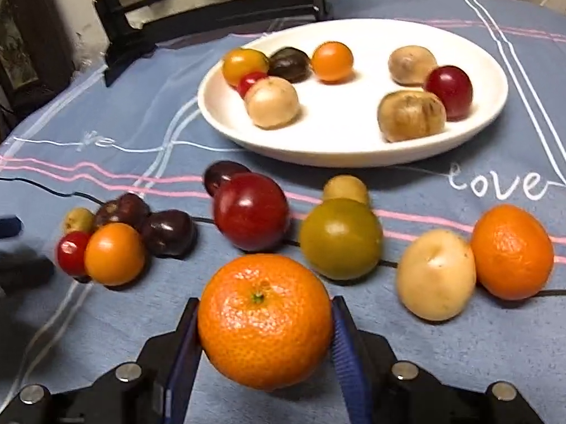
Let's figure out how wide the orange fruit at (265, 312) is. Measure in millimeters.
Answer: 42 millimeters
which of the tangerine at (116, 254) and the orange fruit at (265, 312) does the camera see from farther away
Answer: the tangerine
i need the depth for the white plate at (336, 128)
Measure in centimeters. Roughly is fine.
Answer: 24 centimeters
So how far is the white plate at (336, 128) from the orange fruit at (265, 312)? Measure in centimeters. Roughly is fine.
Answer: 18 centimeters
